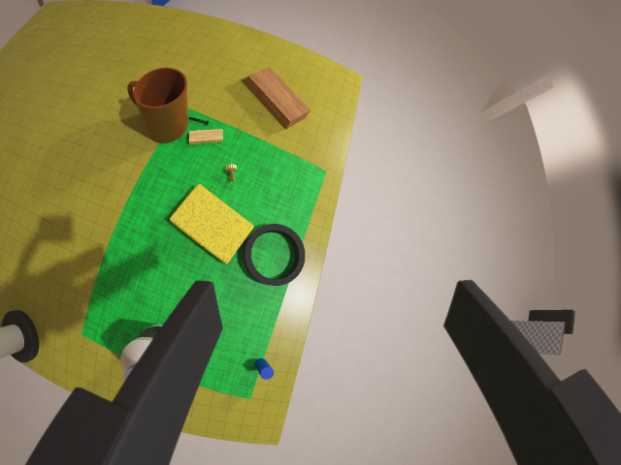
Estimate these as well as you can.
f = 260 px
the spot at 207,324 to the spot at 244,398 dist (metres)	0.370
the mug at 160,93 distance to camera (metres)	0.332
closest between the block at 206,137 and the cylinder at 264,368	cylinder
